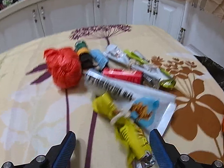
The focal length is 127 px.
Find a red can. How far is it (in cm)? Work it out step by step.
Pixel: (123, 74)
Edges: (103, 69), (142, 78)
Span in pixels = √((142 - 103)² + (78 - 69)²) = 40 px
Real span ≈ 5.0 cm
Depth = focal length × real span / span in pixels = 127 × 5.0 / 40 = 15.9 cm
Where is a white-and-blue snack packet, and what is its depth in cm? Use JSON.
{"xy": [137, 102], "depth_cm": 12.0}
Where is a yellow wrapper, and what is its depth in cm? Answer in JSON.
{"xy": [131, 135], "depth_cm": 10.7}
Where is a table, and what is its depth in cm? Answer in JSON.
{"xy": [7, 106], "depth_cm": 14.9}
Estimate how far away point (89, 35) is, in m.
0.279
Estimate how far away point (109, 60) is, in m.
0.205
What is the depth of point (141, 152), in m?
0.100
